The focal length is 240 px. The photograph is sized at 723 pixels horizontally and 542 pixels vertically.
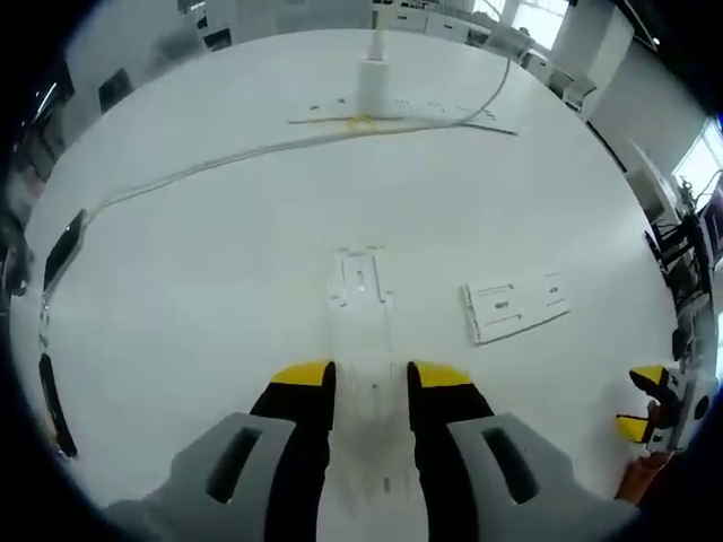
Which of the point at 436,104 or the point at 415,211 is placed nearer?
the point at 415,211

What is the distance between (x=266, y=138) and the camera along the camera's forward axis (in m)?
0.207

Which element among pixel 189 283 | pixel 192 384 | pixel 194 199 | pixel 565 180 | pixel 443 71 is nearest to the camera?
pixel 192 384

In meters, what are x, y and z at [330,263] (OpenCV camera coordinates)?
(-0.026, -0.001, 0.156)

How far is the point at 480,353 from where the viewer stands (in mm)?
138

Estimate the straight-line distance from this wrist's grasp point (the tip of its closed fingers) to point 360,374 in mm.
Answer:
15

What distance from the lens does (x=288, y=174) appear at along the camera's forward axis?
18.7 centimetres

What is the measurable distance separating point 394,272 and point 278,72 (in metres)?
0.402

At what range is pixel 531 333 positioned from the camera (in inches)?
5.68

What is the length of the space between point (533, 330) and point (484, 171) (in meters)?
0.157

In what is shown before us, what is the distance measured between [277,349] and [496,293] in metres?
0.154

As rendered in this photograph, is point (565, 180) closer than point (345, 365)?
No

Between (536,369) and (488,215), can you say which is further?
(488,215)

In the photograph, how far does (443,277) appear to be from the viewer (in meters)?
0.158

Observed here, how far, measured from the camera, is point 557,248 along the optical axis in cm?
17.6

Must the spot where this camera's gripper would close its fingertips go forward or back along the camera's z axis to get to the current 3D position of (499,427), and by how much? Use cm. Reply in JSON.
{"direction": "back", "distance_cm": 7.0}

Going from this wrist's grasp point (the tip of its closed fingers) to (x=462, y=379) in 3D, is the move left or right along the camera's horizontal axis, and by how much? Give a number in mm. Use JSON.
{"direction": "right", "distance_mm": 44}

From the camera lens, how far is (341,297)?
148mm

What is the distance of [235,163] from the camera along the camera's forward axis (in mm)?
191

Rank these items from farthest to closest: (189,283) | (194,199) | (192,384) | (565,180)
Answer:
(565,180) > (194,199) > (189,283) > (192,384)

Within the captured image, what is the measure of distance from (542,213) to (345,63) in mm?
389

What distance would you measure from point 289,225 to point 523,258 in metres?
0.187

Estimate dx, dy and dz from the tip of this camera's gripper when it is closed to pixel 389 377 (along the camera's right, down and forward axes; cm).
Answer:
(1.4, 1.6, 0.5)

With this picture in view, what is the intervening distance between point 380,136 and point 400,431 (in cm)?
24.9

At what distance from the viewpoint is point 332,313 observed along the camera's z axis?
14.3cm

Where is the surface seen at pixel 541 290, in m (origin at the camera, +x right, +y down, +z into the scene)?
(0.142, 0.021, 0.158)

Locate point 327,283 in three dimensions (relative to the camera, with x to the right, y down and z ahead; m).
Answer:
(-0.027, 0.012, 0.151)
